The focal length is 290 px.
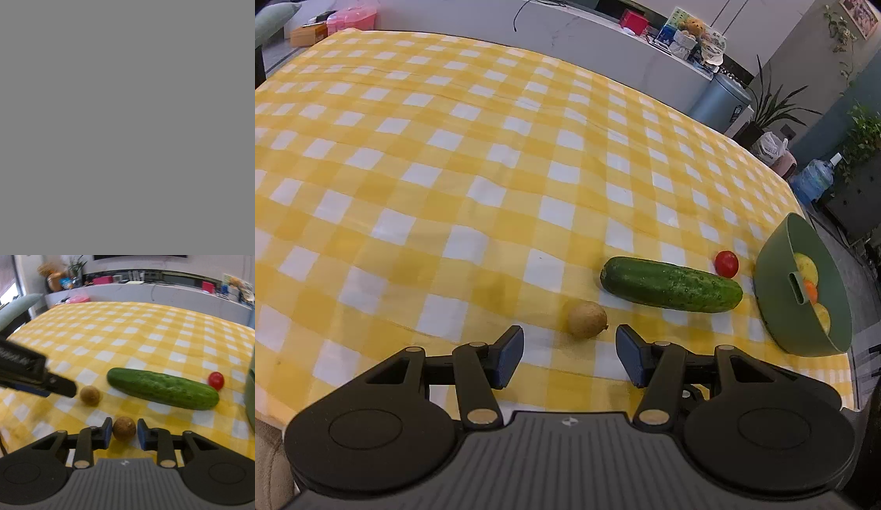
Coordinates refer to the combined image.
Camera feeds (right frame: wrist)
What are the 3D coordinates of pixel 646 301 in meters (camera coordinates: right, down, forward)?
(0.062, 0.031, 0.230)

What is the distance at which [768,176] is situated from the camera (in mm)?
556

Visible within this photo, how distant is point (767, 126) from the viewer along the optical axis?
1.588 meters

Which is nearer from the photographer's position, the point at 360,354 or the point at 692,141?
the point at 360,354

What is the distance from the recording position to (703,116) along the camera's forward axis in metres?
1.397

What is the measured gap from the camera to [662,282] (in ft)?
0.728

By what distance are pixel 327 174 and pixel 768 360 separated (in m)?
0.499

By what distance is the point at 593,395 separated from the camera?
0.190 m

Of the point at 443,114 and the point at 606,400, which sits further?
the point at 443,114

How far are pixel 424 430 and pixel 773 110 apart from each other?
2282mm

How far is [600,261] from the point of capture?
0.248 metres

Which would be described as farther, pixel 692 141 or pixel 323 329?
pixel 692 141

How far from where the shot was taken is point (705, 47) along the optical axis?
1300 millimetres

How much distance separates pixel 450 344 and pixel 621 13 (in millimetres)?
1967

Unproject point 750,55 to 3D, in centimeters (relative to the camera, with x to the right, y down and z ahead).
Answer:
(121.4, -139.2, 131.5)

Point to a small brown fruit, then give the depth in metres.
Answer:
(586, 319), 0.199 metres

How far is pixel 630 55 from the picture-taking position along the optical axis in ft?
4.267

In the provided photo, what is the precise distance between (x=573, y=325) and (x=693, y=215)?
227 mm
